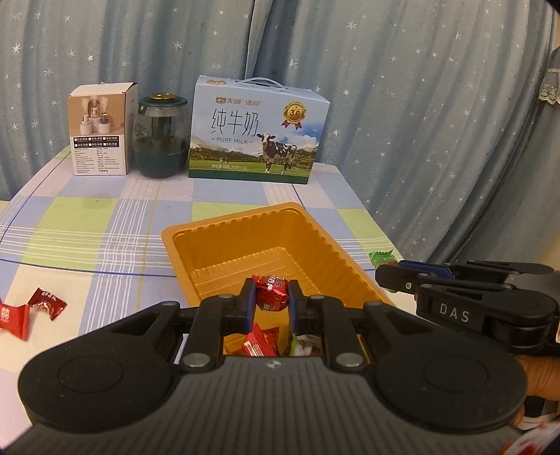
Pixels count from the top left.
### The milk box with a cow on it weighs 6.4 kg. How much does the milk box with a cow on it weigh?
The milk box weighs 6.4 kg.

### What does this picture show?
A black gripper holds a small red wrapped item over a divided tan box on a checked tablecloth, with a milk box, a dark jar and another box standing near a grey curtain.

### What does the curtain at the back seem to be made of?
Woven fabric

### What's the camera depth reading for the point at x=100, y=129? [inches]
The point at x=100, y=129 sits about 16.4 inches away.

